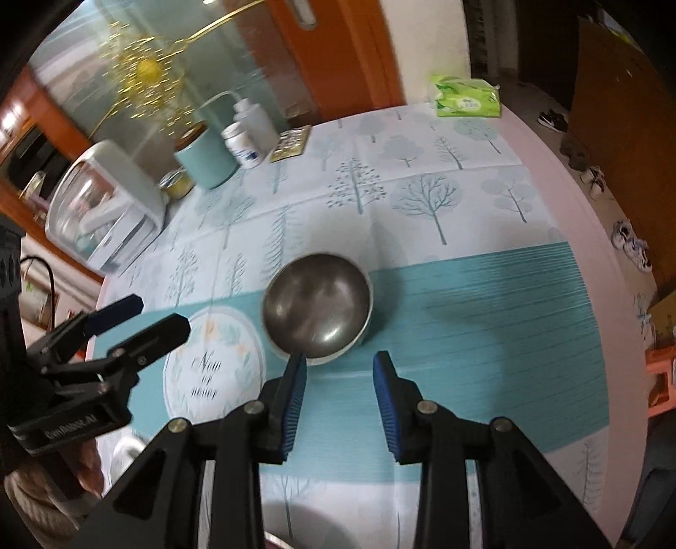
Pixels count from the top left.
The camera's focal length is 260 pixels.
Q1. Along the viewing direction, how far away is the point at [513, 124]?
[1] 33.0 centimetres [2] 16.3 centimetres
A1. 1

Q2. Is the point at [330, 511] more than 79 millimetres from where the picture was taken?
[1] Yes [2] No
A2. 1

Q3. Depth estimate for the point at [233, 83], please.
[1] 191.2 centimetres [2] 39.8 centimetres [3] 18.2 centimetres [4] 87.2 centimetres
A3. 2

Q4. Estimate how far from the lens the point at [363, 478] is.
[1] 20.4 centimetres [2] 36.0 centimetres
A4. 1

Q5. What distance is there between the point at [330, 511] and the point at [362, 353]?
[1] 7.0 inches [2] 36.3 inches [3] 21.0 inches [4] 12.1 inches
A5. 1

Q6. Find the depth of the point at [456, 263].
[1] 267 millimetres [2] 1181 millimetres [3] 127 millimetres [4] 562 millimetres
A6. 1

